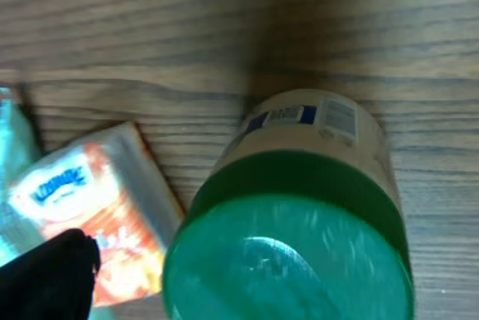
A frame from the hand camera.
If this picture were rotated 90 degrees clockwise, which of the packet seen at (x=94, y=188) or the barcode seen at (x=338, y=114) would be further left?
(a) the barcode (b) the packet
(b) the packet
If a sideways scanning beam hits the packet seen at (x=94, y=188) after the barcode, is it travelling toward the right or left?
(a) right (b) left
(b) left
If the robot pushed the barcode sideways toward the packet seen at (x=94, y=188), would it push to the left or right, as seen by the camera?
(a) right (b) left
(b) left
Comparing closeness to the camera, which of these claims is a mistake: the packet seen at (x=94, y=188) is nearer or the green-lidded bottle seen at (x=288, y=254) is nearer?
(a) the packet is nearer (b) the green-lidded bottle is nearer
(a) the packet is nearer
